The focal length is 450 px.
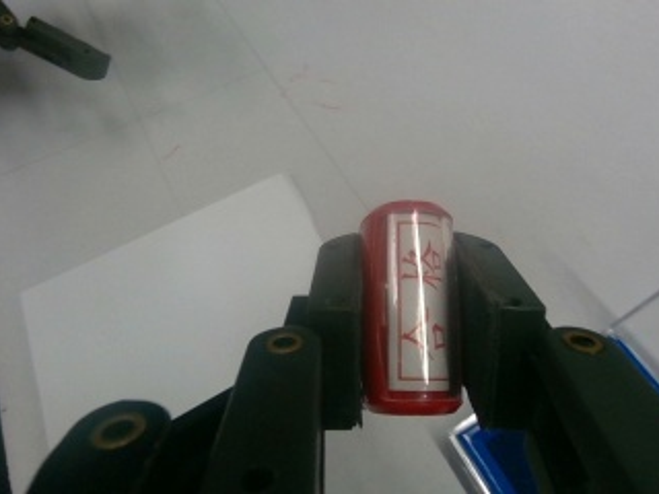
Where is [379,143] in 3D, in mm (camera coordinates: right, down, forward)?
(31, -63, 271)

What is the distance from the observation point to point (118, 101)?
0.31 m

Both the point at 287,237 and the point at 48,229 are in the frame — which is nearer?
the point at 287,237

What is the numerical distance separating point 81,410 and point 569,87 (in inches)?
12.93

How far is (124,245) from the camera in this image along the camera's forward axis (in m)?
0.25

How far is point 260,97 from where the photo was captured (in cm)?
30.3

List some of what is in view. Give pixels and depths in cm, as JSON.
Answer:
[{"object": "red cylindrical stamp", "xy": [414, 318], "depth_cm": 8.5}]

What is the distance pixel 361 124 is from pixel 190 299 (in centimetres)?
14.6

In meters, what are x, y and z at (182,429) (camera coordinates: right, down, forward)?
(-0.021, 0.026, 0.065)

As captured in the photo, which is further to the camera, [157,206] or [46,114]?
[46,114]

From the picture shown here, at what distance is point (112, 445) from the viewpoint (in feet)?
0.19

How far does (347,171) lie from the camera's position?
0.26 m

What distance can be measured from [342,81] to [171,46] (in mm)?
135

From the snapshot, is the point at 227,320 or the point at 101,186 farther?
the point at 101,186

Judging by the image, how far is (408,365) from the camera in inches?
3.22

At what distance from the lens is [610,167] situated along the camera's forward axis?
24.4cm

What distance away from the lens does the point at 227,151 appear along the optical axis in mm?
281

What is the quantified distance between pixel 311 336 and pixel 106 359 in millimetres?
185
